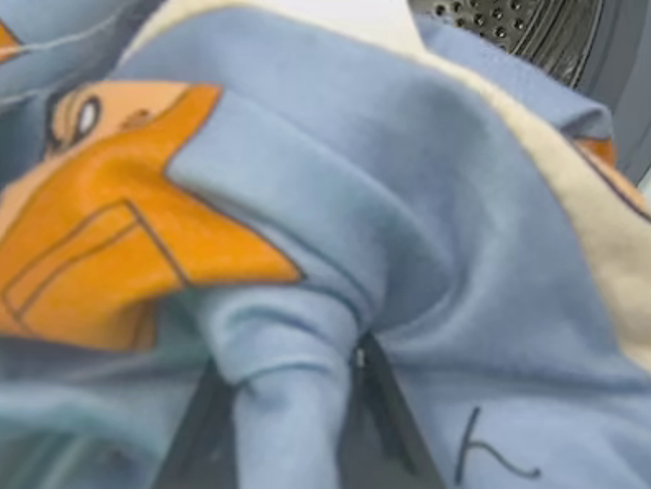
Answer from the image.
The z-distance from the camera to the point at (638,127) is 32.4 cm.
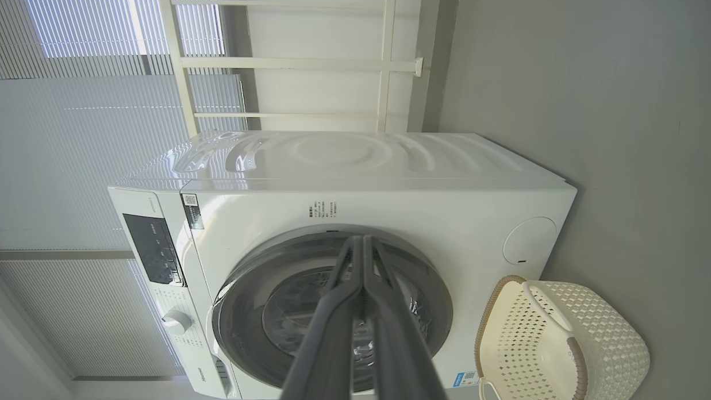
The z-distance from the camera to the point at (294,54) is 109.3 cm.
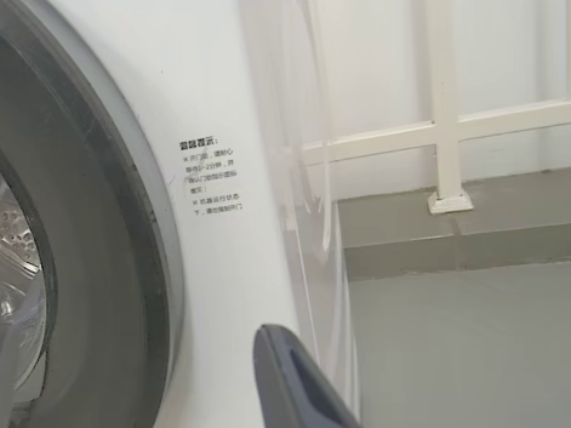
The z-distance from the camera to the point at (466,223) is 116.2 cm.
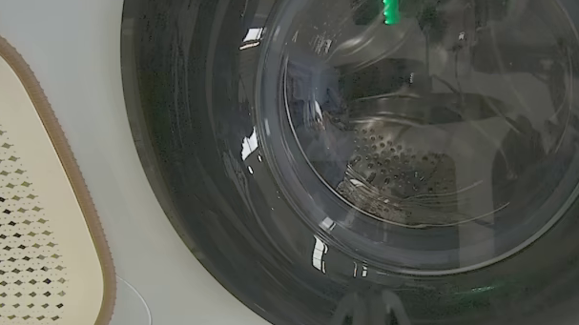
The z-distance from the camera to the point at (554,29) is 33.8 cm.
